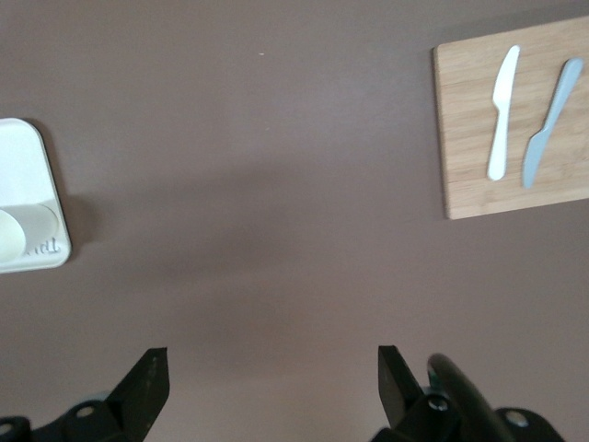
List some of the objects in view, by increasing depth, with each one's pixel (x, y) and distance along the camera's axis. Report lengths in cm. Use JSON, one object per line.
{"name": "white cup", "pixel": [23, 228], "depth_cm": 45.7}
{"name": "white plastic knife", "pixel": [571, 70], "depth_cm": 46.7}
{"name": "wooden cutting board", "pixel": [466, 71], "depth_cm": 47.4}
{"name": "white plastic knife", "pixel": [502, 97], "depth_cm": 47.8}
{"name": "white tray", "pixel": [26, 177], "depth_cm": 51.6}

